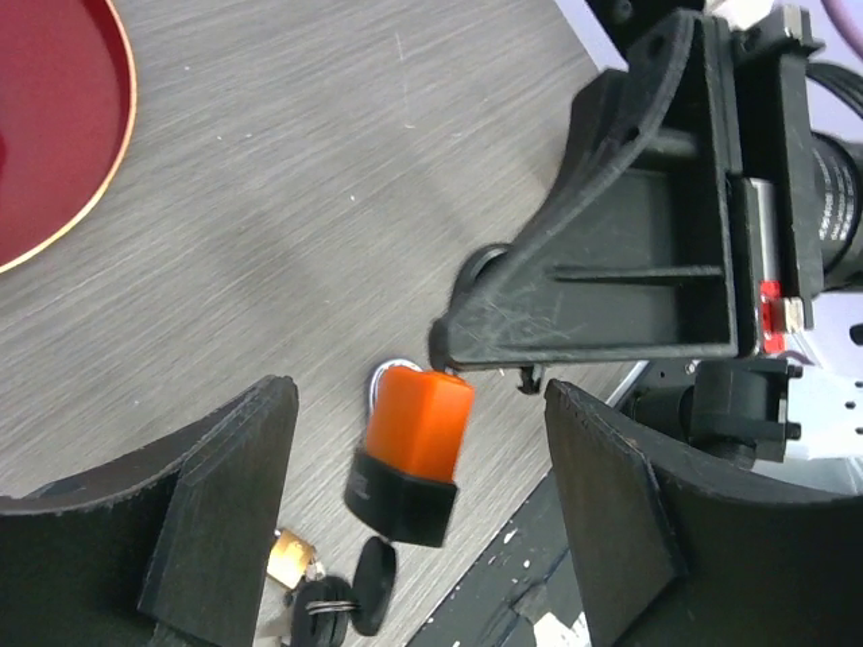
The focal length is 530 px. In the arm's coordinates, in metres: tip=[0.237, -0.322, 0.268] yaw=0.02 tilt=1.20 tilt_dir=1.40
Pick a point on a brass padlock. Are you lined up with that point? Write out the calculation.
Brass padlock: pixel (291, 553)
Where the gripper would land if lowered vertically: (420, 391)
Offset right in the image ≈ 0.023 m, after correcting for the viewing angle (in raw pixels, the point is left of the landing spot)
Offset up in the image ≈ -0.070 m
Image right, in the arm's axes = (cos(yaw), sin(yaw)) = (cos(0.02), sin(0.02)) = (1.000, 0.020)
Image up, in the arm's axes = (-sin(yaw), cos(yaw)) = (-0.020, 1.000)
Move = offset right × image right + offset up × image up = 0.023 × (1.000, 0.020) + (-0.070) × (-0.020, 1.000) = (0.024, -0.070) m
Goal = tip + move = (0.237, -0.322) + (0.024, -0.070) = (0.261, -0.392) m
Distance to move = √(0.024² + (-0.070)²) = 0.074 m
Lined up (within 0.02 m)? 0.074 ≥ 0.02, so no
